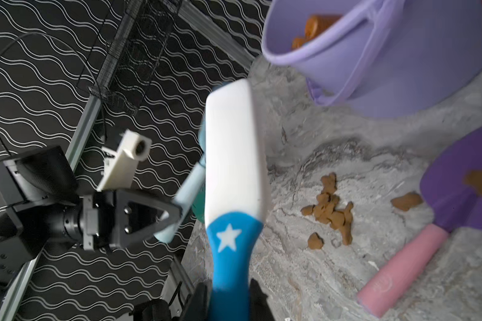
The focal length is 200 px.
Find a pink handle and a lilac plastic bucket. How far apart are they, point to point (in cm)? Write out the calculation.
Pink handle: pixel (388, 285), depth ≈ 20.0 cm
Lilac plastic bucket: pixel (402, 51), depth ≈ 18.2 cm
Offset across the image ≈ 20.3 cm
Depth offset = 20.0 − 18.2 = 1.8 cm
Total distance = √(offset across the image² + depth offset²) = √(20.3² + 1.8²) = 20.4 cm
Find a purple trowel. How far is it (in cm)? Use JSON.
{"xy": [457, 204], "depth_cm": 19.9}
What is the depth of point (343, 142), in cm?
32.6
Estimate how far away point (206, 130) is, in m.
0.130
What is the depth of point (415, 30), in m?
0.169
